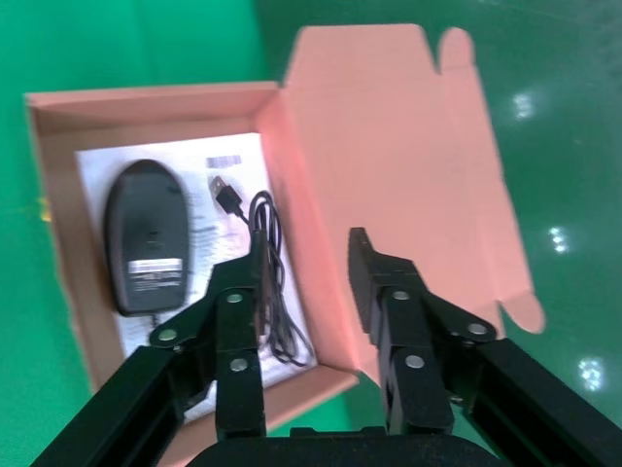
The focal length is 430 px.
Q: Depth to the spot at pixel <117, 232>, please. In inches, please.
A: 11.4 in
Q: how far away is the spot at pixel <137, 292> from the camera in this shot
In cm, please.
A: 29.2 cm
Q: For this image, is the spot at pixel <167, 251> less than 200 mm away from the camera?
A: No
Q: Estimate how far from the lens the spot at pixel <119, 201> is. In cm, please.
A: 29.3 cm
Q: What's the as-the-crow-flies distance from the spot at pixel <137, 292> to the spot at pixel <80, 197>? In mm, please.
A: 83 mm
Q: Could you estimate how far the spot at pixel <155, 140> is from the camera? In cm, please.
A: 33.8 cm
